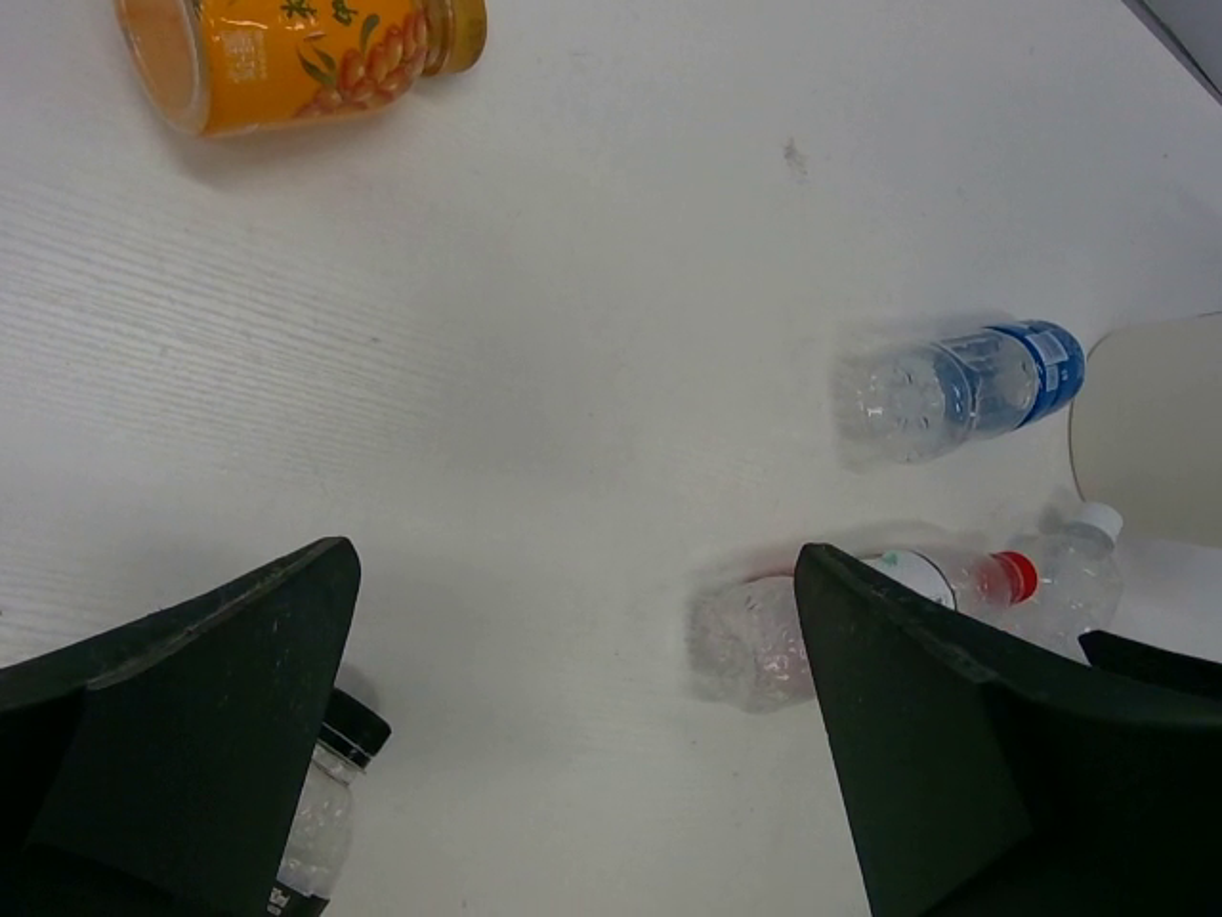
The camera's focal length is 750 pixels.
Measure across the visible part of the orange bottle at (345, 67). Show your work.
True size ≈ 11.3 cm
Endpoints: (138, 67), (468, 67)
Size in pixels = 468 − 138 = 330 px
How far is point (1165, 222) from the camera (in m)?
0.59
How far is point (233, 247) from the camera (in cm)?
27.3
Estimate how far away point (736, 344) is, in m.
0.39
